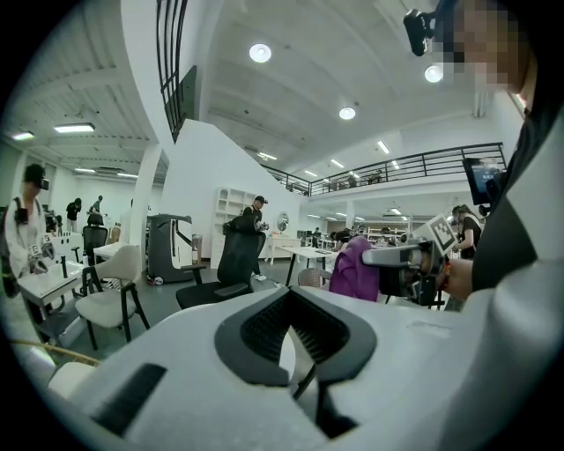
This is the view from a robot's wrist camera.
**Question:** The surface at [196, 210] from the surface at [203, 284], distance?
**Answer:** about 8.4 feet

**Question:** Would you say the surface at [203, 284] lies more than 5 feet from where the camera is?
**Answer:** no

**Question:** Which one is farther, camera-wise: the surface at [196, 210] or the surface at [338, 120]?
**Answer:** the surface at [338, 120]

